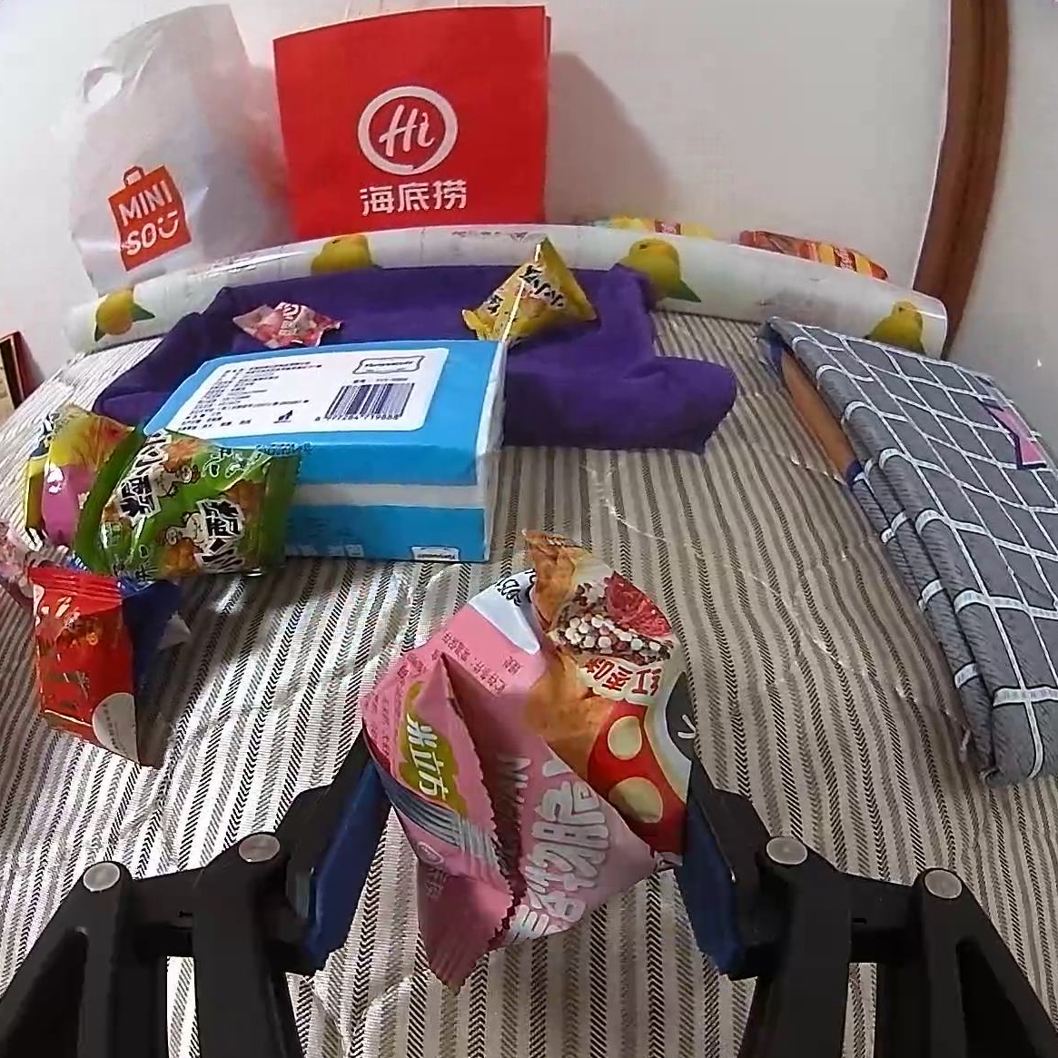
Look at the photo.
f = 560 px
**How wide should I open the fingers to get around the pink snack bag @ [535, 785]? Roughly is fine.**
5 centimetres.

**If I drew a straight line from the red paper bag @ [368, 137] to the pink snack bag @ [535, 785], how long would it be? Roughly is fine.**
50 centimetres.

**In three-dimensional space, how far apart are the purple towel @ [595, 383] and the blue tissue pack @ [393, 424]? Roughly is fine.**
11 centimetres.

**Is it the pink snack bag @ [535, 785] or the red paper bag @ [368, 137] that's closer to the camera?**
The pink snack bag.

